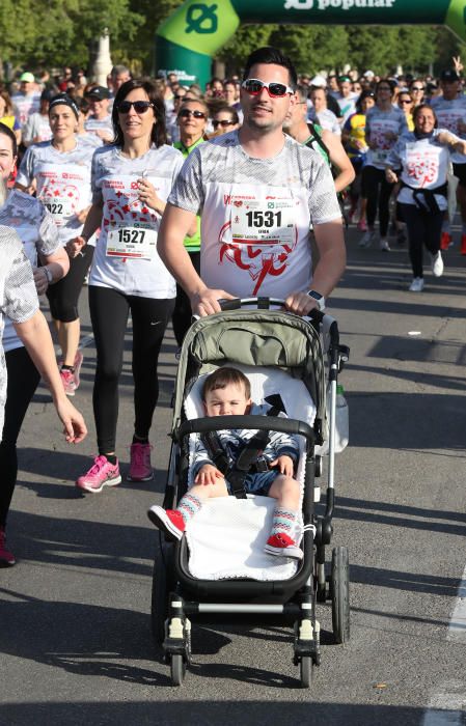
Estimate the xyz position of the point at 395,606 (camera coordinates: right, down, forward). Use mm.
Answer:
(688, 1027, 5734)

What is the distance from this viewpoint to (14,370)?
6.08m

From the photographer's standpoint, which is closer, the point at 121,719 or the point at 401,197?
the point at 121,719

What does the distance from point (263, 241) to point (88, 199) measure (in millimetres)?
4699

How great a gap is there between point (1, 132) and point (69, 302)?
4.02 m

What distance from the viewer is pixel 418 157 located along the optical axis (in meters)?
14.5

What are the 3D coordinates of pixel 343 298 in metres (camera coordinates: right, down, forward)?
(1.13, -0.67, 13.98)

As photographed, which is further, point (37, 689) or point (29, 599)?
point (29, 599)

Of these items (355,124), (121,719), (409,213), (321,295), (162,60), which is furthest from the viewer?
(162,60)

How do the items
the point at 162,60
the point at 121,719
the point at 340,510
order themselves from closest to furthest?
the point at 121,719 < the point at 340,510 < the point at 162,60

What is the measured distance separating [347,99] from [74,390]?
1686 cm

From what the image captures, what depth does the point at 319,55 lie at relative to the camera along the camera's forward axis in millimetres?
66438

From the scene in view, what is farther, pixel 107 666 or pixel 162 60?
pixel 162 60

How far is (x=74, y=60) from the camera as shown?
48438 millimetres

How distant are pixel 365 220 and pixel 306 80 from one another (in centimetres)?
1714

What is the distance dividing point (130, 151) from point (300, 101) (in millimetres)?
1976

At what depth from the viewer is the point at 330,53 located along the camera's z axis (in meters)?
69.4

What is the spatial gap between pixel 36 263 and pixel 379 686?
273 cm

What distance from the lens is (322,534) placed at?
16.8 feet

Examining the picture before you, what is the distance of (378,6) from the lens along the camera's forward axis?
22.5m

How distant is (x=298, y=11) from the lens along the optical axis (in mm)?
22672

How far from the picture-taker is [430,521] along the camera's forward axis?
6.88m

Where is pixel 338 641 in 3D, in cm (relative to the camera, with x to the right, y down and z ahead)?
(41, 108, 526)
